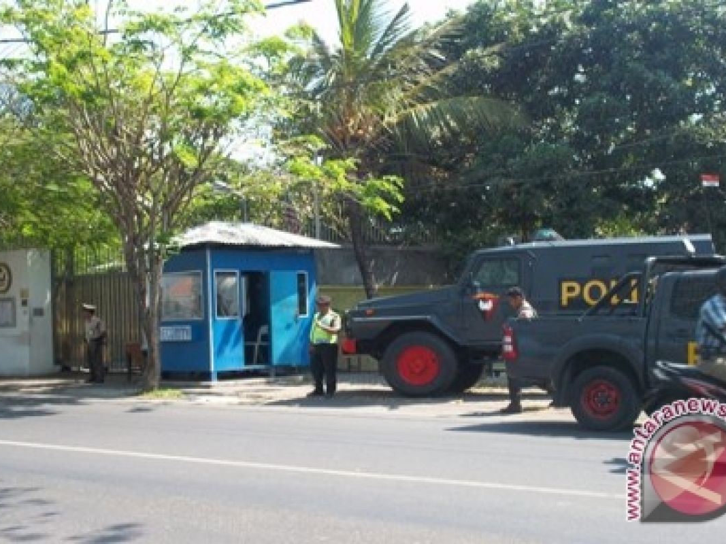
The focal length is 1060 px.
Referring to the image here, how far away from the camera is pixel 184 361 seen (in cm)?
1997

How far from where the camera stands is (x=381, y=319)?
55.9 ft

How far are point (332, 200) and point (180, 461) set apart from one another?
14.6 m

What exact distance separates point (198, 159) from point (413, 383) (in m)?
4.99

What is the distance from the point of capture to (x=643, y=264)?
15220 millimetres

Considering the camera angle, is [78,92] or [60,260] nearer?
[78,92]

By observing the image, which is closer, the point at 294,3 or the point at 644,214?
the point at 294,3

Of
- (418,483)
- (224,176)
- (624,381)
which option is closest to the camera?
(418,483)

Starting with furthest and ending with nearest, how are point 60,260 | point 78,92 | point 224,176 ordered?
1. point 60,260
2. point 224,176
3. point 78,92

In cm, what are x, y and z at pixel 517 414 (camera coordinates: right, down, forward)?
(208, 192, 1430)

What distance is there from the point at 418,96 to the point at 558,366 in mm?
12909

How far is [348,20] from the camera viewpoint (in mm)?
22470

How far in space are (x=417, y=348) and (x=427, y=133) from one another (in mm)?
8034

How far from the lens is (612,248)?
15924 mm

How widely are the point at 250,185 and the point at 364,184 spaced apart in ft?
6.67

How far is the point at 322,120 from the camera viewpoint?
73.4ft

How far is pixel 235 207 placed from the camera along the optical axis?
2135 centimetres

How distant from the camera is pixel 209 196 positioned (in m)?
19.7

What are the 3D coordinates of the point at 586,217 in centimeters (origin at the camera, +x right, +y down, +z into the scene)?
(487, -120, 2312)

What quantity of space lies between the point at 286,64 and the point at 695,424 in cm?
1150

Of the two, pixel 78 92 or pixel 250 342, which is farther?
pixel 250 342

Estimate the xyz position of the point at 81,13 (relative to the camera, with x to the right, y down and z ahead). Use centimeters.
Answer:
(-423, -389, 1595)

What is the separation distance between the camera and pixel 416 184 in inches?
995
